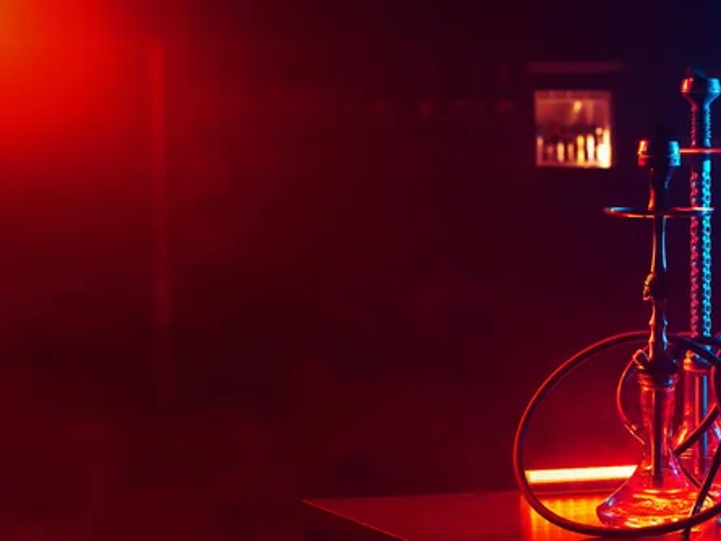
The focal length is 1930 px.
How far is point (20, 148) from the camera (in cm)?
419.9
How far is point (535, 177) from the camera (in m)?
4.21
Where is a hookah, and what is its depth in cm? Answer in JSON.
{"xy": [700, 303], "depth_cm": 343.3}
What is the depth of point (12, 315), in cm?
411.4
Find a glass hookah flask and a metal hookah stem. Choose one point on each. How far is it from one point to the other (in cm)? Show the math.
Glass hookah flask: at (653, 468), depth: about 332.4 cm
Metal hookah stem: at (702, 266), depth: about 343.2 cm
Offset in the image plane: about 36.2 cm
Depth offset = 343.2 - 332.4 = 10.8 cm
Total distance = sqrt(offset in the image plane^2 + depth offset^2) = sqrt(36.2^2 + 10.8^2) = 37.8 cm
